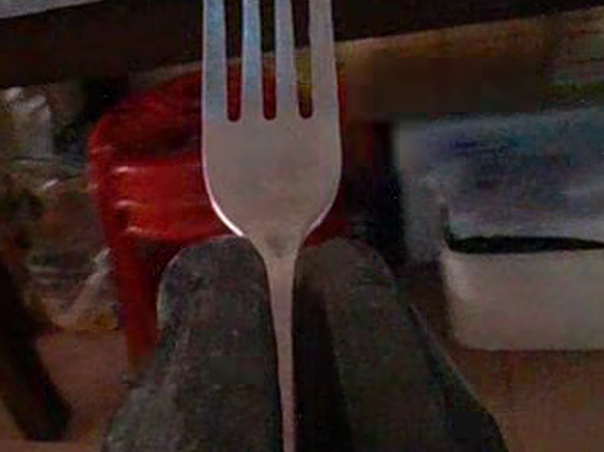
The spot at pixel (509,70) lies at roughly 107.3 centimeters from the camera.
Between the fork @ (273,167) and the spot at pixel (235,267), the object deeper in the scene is the fork @ (273,167).
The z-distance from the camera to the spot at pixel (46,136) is 108.2 centimeters.
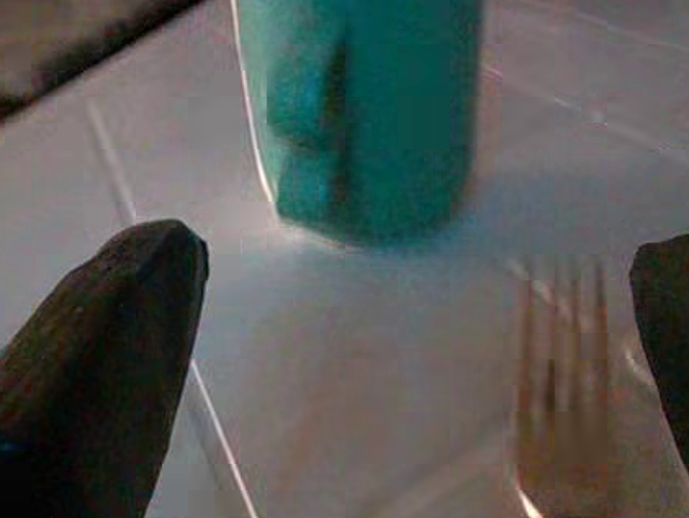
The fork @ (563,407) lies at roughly 15.9 centimeters from the camera.
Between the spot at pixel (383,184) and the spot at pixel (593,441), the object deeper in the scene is the spot at pixel (383,184).
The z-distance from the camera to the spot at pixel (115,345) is 7.1 centimeters.
